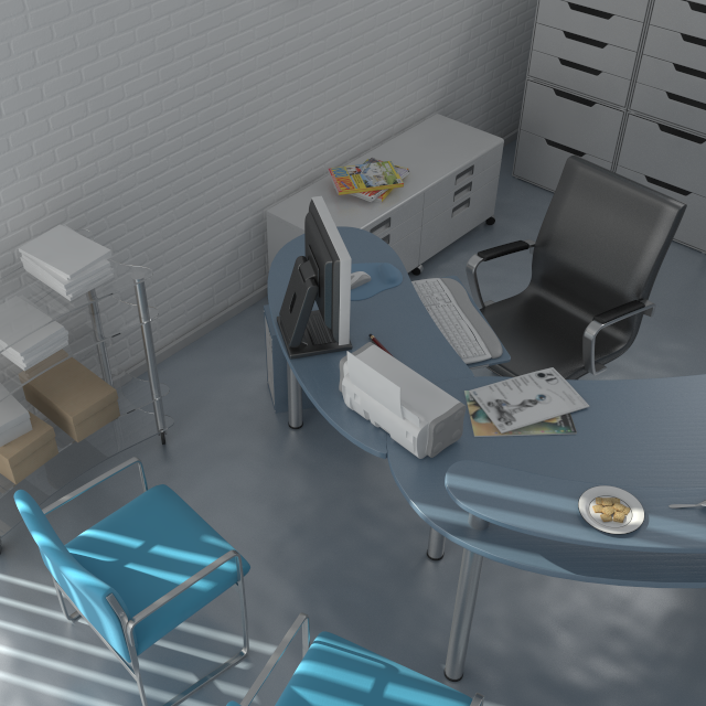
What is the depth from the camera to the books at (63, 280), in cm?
340.3
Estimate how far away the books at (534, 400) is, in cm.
300.1
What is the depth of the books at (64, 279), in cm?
341.7
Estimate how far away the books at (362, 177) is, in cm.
445.7
